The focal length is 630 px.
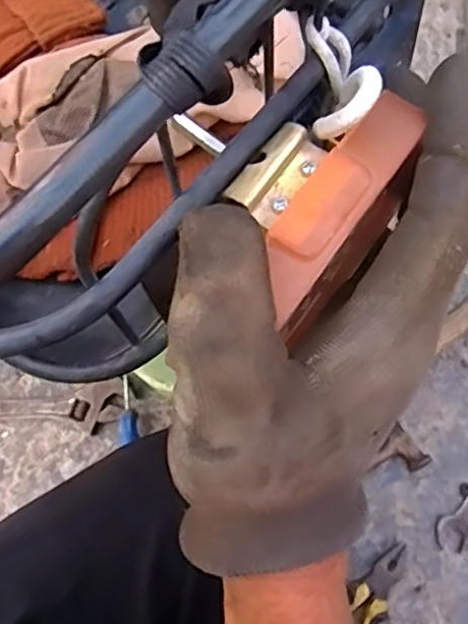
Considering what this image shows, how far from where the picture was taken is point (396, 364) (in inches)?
7.10

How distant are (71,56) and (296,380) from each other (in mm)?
216

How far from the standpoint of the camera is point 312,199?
0.581 ft

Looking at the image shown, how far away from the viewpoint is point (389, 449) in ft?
2.421

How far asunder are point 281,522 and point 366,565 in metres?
0.582

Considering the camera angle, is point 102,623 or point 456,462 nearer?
point 102,623

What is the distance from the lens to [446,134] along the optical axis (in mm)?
175

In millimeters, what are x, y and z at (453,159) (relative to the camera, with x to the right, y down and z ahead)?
(64, -45, 175)

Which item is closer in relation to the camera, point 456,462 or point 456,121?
point 456,121

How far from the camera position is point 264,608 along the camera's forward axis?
0.211m

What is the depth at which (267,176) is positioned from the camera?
0.176 metres

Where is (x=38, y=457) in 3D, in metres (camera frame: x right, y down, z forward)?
(-0.230, 0.170, 0.787)

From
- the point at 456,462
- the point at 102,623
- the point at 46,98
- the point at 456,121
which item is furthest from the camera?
the point at 456,462

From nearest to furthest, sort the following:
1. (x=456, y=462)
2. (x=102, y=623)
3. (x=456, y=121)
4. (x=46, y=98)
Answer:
1. (x=456, y=121)
2. (x=46, y=98)
3. (x=102, y=623)
4. (x=456, y=462)

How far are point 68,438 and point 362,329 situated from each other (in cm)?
66.5

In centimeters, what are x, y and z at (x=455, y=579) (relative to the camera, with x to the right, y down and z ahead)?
(24.9, 29.7, 70.7)

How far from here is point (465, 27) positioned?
942 millimetres

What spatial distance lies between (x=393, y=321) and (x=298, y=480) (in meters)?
0.053

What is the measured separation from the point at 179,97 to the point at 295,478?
109mm

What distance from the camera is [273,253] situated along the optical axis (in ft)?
0.569

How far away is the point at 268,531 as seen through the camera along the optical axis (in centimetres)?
19.1

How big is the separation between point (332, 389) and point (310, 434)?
0.014 m
